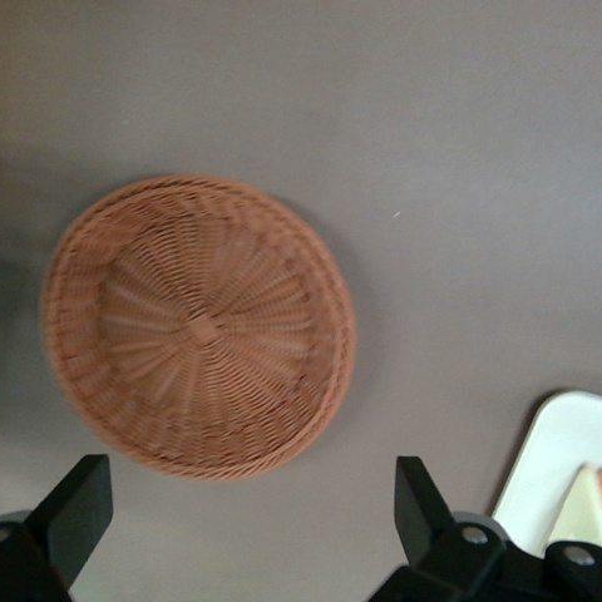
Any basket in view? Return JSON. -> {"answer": true}
